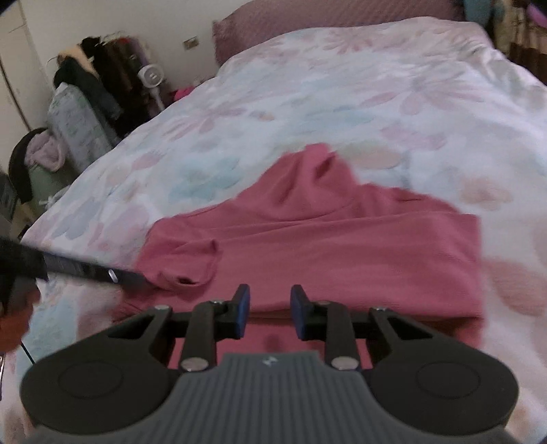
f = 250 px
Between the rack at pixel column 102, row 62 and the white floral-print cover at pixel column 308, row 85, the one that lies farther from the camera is the rack.
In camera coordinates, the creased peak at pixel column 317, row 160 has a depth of 327mm.
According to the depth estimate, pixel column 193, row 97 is 1222mm from the camera.
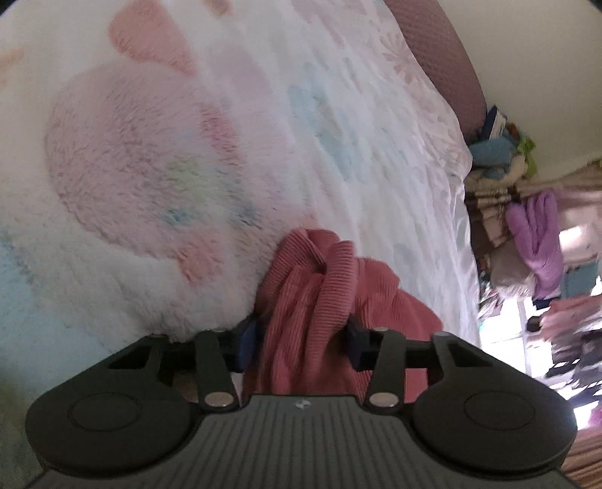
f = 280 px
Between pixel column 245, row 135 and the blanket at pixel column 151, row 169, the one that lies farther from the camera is pixel column 245, row 135.
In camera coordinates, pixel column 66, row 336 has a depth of 71mm.
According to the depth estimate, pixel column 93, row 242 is 88mm from the camera.
